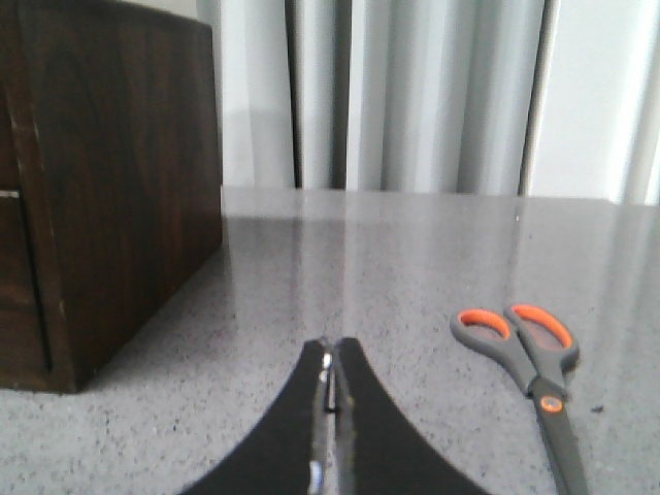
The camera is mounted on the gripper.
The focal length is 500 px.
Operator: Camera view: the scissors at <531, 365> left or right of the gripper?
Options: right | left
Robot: right
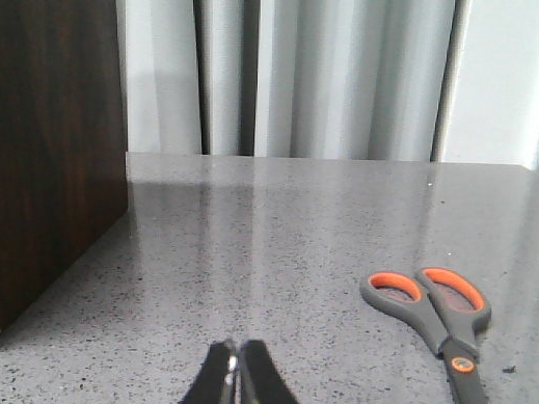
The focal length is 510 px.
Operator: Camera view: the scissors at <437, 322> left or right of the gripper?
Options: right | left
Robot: right
